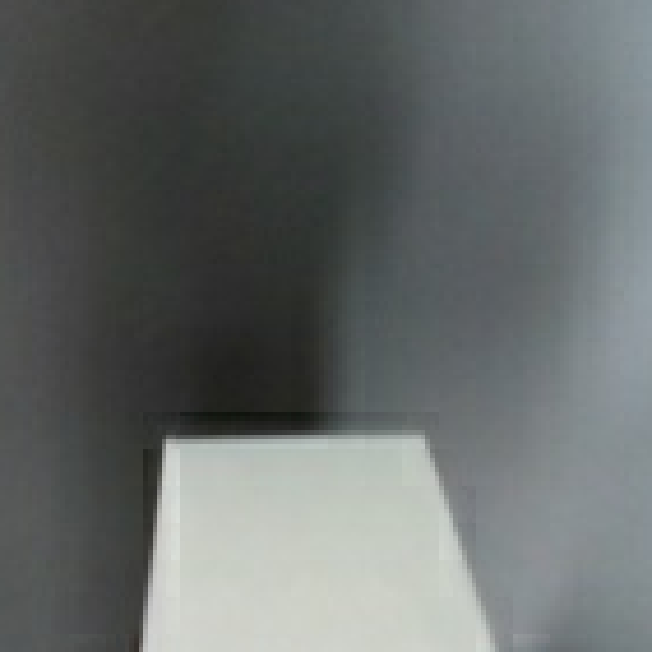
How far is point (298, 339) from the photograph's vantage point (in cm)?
11.0

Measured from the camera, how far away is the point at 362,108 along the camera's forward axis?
0.341 ft

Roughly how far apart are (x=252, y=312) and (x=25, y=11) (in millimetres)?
39

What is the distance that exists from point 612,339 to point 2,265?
92mm

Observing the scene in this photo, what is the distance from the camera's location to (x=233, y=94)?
0.101 metres

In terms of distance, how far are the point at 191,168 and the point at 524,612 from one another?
0.069m

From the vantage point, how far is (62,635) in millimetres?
115

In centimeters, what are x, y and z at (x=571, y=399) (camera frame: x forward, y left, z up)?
(11.8, -3.8, -0.6)

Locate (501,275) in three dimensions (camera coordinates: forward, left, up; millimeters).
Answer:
(112, -26, 4)

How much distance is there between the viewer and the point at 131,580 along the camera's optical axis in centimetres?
11.4

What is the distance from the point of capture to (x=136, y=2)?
0.318ft

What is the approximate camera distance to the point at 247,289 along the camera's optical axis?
107 mm

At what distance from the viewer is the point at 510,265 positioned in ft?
0.367

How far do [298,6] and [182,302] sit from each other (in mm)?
29

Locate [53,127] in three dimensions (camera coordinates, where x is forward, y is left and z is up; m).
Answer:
(0.099, 0.038, 0.016)

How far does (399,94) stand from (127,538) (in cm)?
5.7

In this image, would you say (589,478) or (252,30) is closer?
(252,30)

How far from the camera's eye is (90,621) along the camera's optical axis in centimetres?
11.5

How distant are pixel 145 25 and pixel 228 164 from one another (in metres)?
0.016
